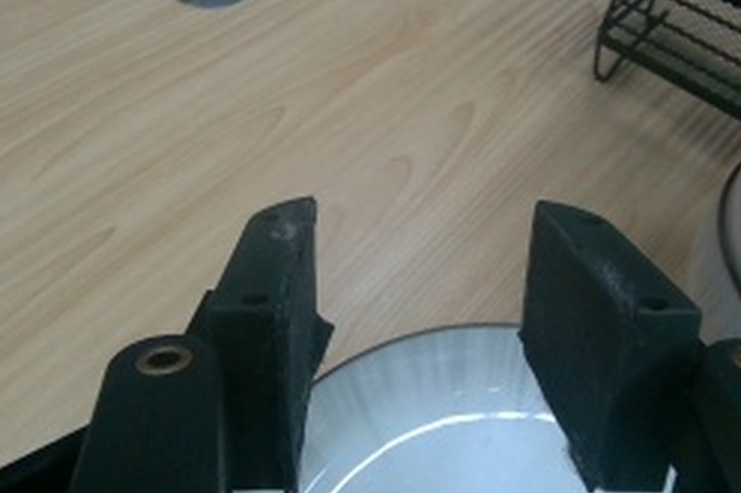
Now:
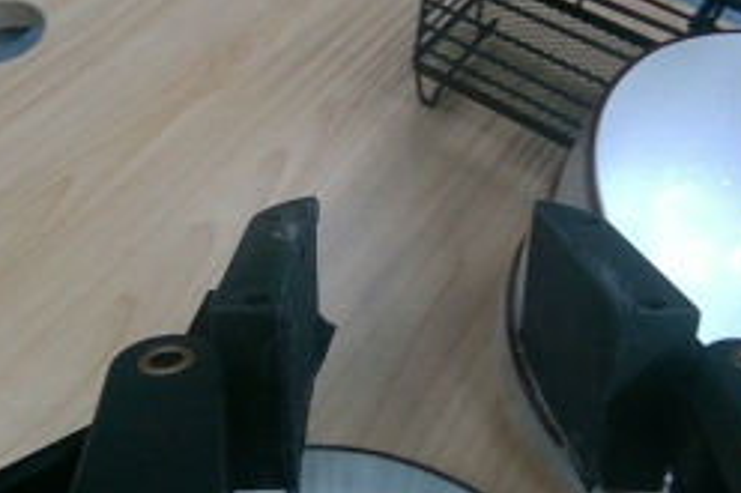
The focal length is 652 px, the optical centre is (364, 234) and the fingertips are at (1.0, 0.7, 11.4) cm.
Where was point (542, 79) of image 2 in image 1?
[707, 67]
